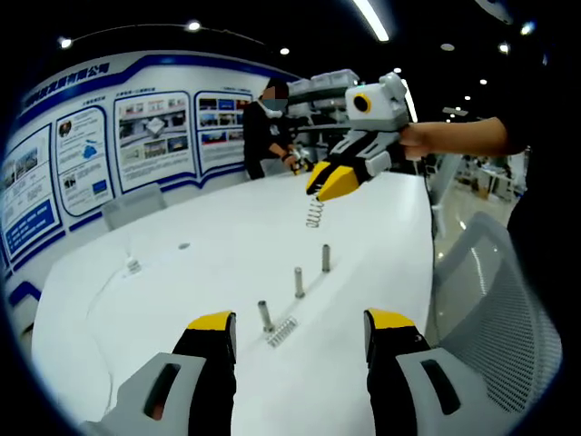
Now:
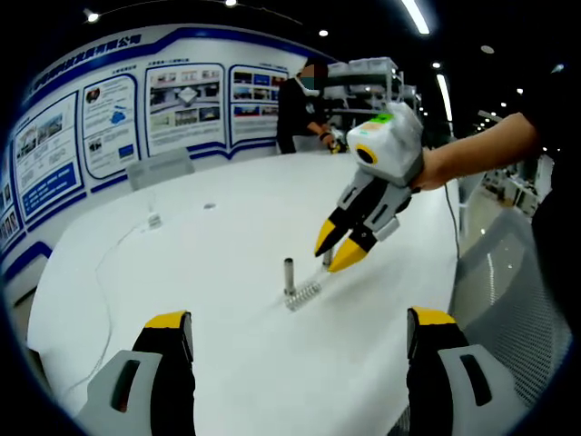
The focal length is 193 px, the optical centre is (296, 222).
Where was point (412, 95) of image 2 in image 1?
hidden
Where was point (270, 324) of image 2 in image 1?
[255, 360]
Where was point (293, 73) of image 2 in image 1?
[256, 95]
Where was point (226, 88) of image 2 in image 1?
[192, 116]
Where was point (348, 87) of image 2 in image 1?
[311, 103]
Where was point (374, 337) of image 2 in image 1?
[354, 360]
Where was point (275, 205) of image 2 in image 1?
[247, 239]
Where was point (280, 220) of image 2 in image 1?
[253, 254]
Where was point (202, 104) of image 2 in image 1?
[170, 135]
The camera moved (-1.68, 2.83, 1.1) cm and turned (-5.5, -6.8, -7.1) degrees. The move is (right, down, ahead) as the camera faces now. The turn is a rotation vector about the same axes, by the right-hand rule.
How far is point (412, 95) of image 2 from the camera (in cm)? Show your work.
Match in image 1: hidden, so can't triangulate
Estimated depth ≈ 231.9 cm
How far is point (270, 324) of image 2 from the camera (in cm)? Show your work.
Match in image 1: (255, 360)
Lens distortion: too large to triangulate
Estimated depth ≈ 21.0 cm
